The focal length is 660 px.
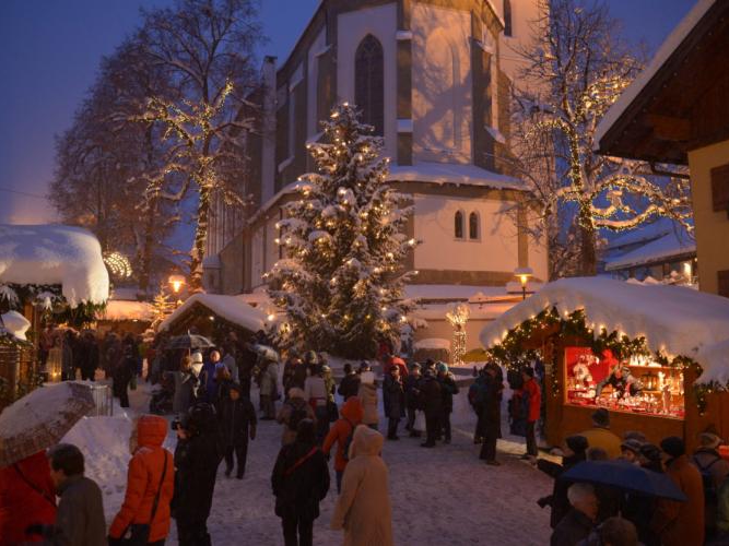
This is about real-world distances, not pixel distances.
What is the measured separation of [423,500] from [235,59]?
2911 centimetres

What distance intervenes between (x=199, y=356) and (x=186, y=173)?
714 inches

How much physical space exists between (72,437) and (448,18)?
1196 inches

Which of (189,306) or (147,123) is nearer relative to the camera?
(189,306)

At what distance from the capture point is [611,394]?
39.7 ft

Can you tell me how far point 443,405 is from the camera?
1373 cm

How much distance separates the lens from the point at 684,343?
30.7 feet

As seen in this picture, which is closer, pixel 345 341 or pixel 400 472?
pixel 400 472

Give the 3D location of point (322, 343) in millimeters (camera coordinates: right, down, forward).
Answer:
(-1354, 2295, 21561)

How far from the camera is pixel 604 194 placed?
24.2 metres

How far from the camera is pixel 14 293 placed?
1142 cm

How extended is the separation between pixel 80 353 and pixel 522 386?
1356cm

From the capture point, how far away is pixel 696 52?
40.8 feet

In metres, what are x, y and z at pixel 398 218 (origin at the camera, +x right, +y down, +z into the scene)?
(1.17, -1.87, 22.97)

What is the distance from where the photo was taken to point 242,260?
48409 millimetres

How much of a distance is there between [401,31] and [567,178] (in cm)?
1313

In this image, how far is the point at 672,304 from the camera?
33.9 ft

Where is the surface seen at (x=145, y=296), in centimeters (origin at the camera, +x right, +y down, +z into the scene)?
(-1248, 134, 3767)

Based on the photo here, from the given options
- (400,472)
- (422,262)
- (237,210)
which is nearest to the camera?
(400,472)

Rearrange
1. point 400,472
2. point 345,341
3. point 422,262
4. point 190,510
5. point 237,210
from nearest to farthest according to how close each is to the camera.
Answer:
point 190,510
point 400,472
point 345,341
point 422,262
point 237,210

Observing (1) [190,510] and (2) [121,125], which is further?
(2) [121,125]

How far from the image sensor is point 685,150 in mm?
13727

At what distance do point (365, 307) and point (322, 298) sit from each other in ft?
5.56
